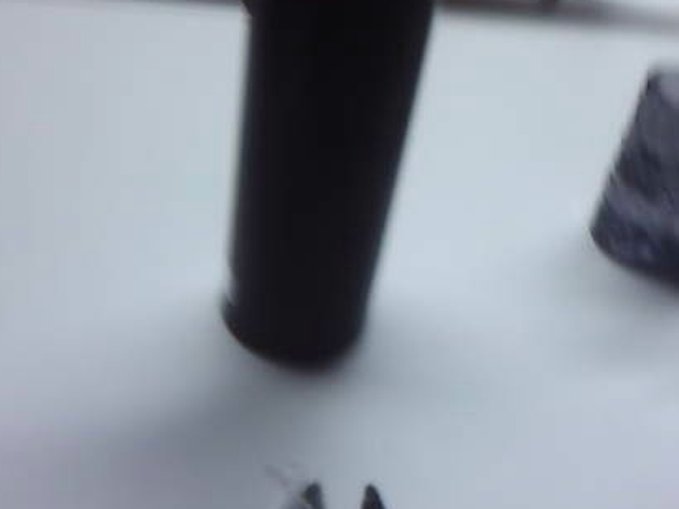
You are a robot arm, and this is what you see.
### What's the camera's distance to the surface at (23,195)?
That's 0.368 m.

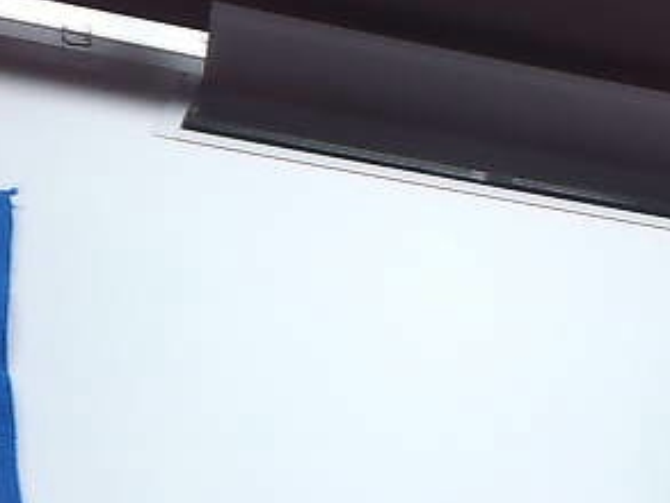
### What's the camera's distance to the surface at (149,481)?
That's 0.348 m.

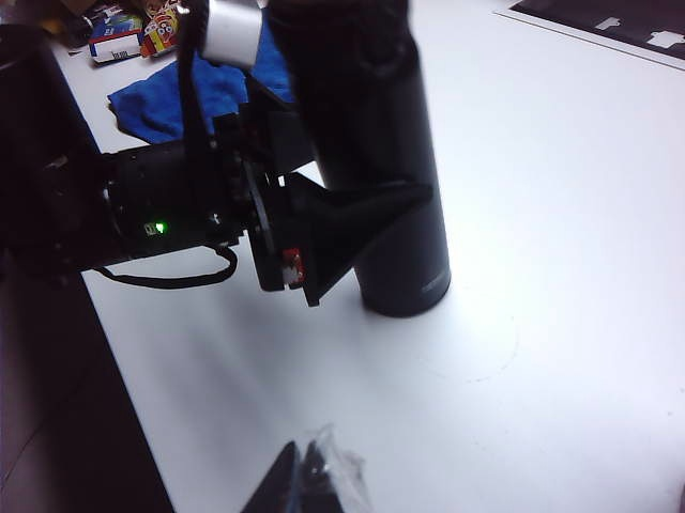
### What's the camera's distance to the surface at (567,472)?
That's 0.247 m.

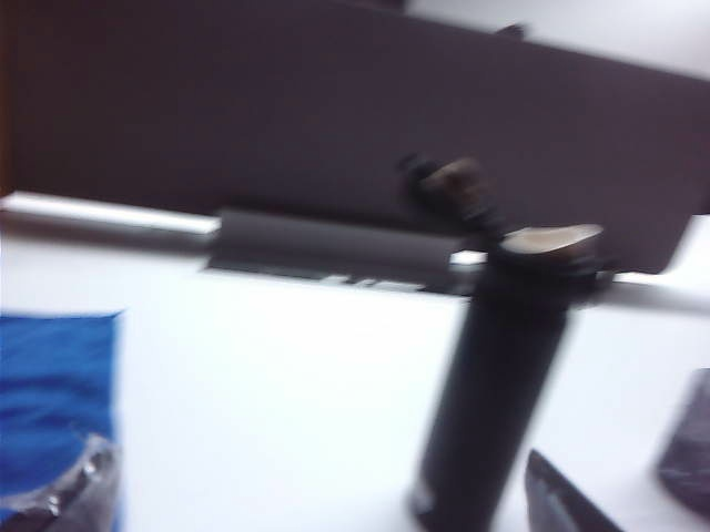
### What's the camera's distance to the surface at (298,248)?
That's 0.736 m.

